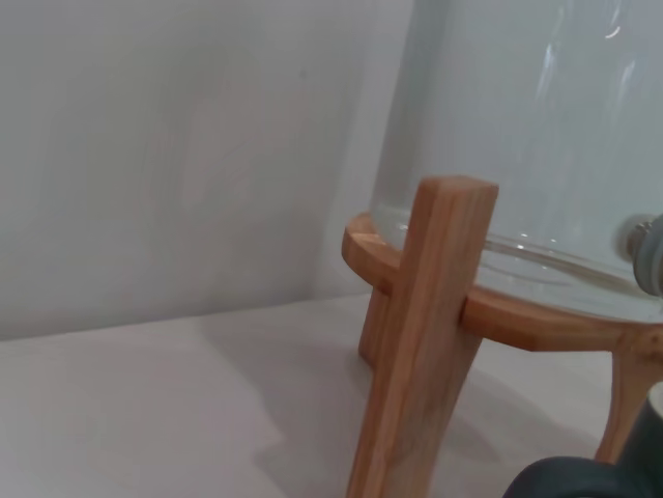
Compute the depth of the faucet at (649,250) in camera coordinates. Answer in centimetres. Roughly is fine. 22
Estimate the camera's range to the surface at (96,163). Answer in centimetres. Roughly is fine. 34
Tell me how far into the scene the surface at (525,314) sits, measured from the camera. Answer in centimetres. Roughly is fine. 22
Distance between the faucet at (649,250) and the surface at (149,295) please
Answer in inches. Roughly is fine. 11
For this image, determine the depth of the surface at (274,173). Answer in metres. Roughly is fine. 0.42
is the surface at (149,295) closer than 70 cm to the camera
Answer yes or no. Yes.
